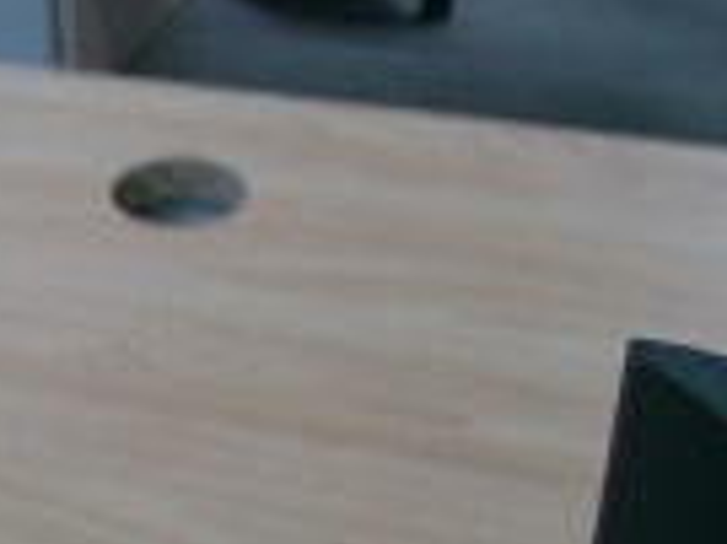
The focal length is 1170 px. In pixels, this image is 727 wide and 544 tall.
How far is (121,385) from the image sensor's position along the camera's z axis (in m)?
0.330

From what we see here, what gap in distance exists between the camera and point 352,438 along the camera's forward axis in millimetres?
320

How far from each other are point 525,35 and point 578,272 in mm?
1630

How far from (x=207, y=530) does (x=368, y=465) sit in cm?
4.8

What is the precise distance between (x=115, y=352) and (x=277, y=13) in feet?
5.683

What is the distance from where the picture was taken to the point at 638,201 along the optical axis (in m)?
0.434

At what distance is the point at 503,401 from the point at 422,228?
89 millimetres

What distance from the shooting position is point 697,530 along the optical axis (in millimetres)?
92

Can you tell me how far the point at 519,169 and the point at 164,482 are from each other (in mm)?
203

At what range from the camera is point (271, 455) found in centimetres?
31.2

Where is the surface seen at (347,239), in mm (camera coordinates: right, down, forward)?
(-7, -11, 402)

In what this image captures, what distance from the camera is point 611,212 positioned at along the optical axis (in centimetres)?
42.8

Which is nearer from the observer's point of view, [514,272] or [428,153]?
[514,272]

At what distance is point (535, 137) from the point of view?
0.470 m

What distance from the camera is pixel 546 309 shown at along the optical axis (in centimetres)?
37.7

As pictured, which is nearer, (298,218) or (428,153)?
(298,218)

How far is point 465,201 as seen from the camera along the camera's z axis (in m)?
0.427

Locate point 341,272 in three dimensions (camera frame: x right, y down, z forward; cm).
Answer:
(-0.8, 0.0, 38.6)

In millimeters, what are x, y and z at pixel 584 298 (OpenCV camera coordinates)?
(64, 9, 384)

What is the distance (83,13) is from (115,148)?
1269 millimetres
